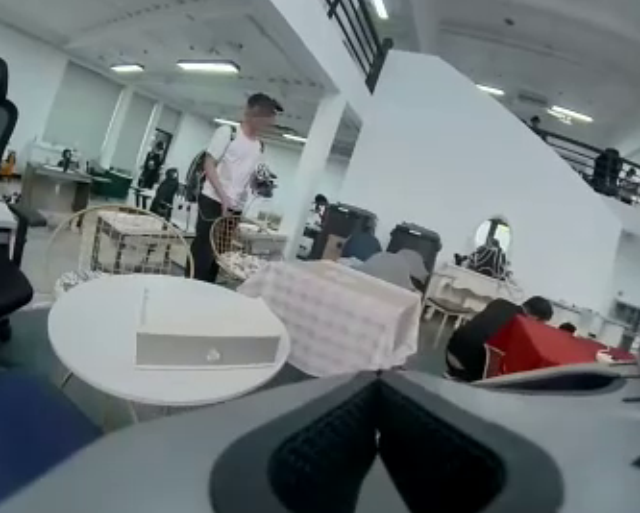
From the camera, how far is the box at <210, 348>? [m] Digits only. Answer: 0.471
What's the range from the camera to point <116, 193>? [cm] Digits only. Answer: 529.5
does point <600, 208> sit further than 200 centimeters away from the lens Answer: yes
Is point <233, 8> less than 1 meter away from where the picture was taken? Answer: no
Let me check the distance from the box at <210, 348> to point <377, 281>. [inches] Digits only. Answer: 49.6
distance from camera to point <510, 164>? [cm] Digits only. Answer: 319.7
